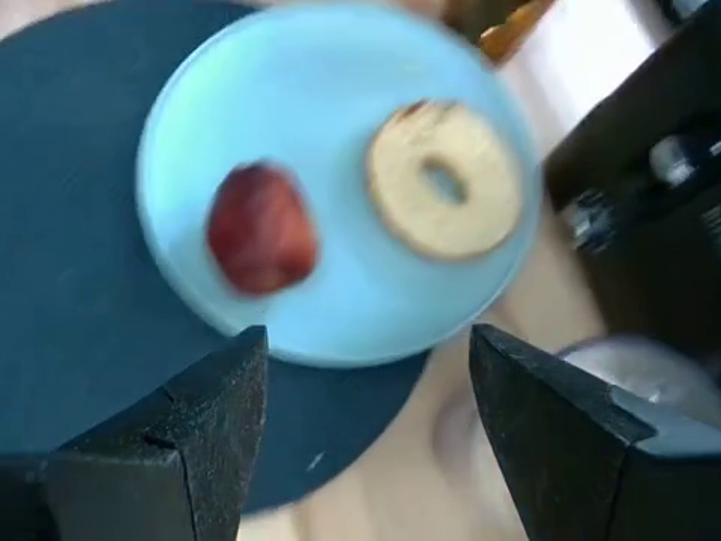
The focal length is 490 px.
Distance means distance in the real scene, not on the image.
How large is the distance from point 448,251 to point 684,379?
15.4cm

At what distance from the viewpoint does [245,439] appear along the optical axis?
86 mm

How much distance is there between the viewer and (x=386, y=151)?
0.324 m

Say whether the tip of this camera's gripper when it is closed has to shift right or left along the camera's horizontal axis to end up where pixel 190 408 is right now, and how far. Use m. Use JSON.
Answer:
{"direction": "left", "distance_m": 0.028}

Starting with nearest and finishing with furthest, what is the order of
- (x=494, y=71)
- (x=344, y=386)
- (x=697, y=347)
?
1. (x=697, y=347)
2. (x=344, y=386)
3. (x=494, y=71)

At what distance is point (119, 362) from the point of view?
11.61 inches

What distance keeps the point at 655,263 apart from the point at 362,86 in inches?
8.92

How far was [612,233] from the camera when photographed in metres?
0.298

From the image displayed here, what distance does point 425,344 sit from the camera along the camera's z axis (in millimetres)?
302

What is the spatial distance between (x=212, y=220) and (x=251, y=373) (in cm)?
19.9

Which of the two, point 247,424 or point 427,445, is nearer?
point 247,424

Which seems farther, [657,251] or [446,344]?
[446,344]

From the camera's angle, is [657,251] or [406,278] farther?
[406,278]

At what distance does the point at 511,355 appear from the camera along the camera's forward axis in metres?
0.090

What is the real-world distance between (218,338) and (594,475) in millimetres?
268

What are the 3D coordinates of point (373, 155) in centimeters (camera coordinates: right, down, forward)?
(0.8, -7.5, 32.2)

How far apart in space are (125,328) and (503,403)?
27.3 centimetres

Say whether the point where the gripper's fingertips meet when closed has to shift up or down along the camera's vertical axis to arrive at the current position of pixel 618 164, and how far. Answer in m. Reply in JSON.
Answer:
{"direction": "up", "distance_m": 0.077}

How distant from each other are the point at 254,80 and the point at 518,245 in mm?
220

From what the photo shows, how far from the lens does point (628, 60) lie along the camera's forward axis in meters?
0.406

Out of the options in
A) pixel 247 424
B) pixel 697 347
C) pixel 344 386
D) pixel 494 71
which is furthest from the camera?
pixel 494 71

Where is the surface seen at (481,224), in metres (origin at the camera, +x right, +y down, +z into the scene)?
(0.078, -0.030, 0.323)

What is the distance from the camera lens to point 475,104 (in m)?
0.362

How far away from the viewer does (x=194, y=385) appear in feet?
0.243

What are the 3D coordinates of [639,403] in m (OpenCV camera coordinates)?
(0.040, 0.019, 0.072)

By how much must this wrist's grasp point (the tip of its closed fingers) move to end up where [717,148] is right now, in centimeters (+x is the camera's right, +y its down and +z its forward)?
(15.2, -7.2, 11.2)

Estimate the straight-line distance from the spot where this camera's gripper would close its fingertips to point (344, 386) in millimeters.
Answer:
204
